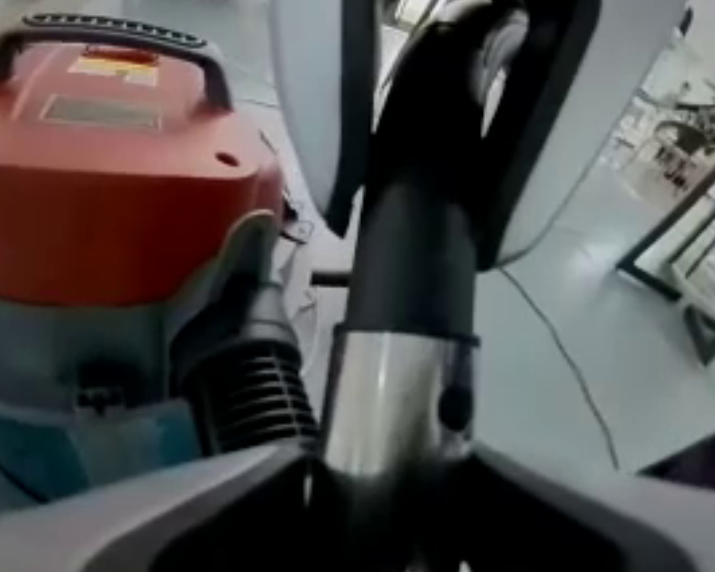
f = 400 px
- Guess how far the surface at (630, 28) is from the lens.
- Approx. 0.072m
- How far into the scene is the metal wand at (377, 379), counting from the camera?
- Approx. 0.102m
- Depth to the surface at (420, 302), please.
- Approx. 0.103m
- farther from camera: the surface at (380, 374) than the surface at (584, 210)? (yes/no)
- No
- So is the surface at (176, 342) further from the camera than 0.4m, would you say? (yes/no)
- No
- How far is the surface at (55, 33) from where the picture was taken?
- Approx. 0.159m
